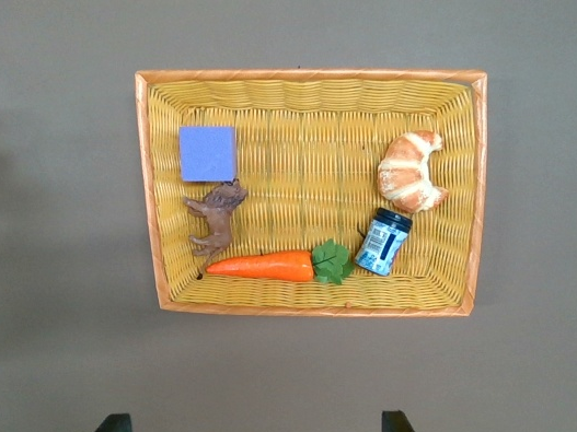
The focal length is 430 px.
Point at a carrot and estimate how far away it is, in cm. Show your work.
Location: (290, 265)
Edge pixels: (209, 266), (312, 266)
Size in pixels = 312 − 209 = 103 px
True size ≈ 13.5 cm
Distance = focal length × true size ÷ size in pixels = 430 × 13.5 ÷ 103 = 56.4 cm
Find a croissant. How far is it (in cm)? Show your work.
Location: (405, 185)
Edge pixels: (407, 134), (415, 211)
Size in pixels = √((415 − 407)² + (211 − 134)²) = 77 px
True size ≈ 9.2 cm
Distance = focal length × true size ÷ size in pixels = 430 × 9.2 ÷ 77 = 51.4 cm
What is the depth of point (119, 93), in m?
0.53
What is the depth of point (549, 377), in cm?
60.1
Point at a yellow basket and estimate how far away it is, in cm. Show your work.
Location: (314, 130)
Edge pixels: (146, 191), (484, 193)
Size in pixels = √((484 − 146)² + (193 − 191)²) = 338 px
True size ≈ 39.1 cm
Distance = focal length × true size ÷ size in pixels = 430 × 39.1 ÷ 338 = 49.7 cm
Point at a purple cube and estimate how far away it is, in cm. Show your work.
Location: (208, 147)
Edge pixels: (180, 153), (235, 153)
Size in pixels = 235 − 180 = 55 px
True size ≈ 6.3 cm
Distance = focal length × true size ÷ size in pixels = 430 × 6.3 ÷ 55 = 49.3 cm
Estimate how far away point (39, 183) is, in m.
0.56
